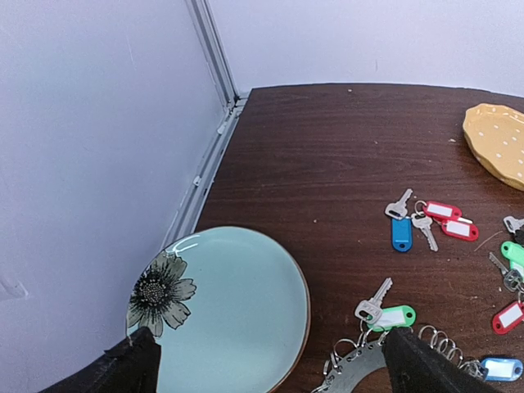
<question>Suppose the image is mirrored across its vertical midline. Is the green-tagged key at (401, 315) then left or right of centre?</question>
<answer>left</answer>
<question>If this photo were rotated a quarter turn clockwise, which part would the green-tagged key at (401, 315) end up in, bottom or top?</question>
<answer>bottom</answer>
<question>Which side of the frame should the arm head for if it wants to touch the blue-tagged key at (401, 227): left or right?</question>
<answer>right</answer>
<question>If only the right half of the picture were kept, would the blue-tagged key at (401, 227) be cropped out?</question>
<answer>no</answer>
